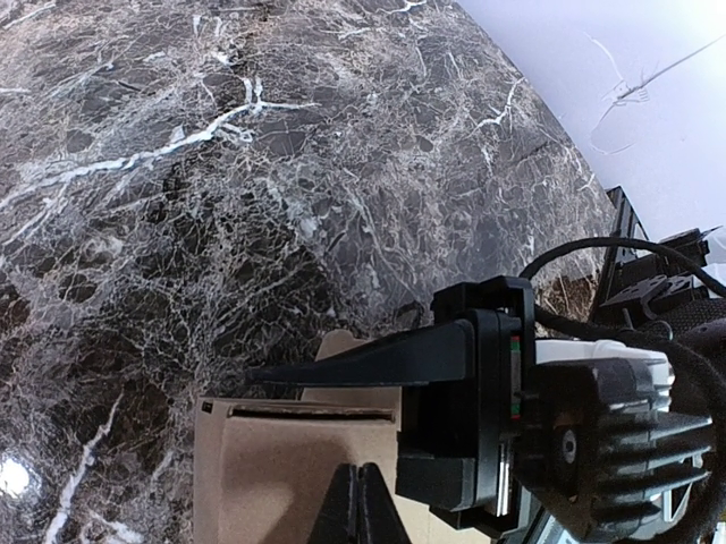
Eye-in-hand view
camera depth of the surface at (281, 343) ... 199 mm
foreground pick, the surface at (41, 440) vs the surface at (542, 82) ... The surface at (41, 440)
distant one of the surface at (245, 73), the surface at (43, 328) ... The surface at (245, 73)
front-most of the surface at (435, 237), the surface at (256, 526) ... The surface at (256, 526)
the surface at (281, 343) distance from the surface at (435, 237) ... 137 mm
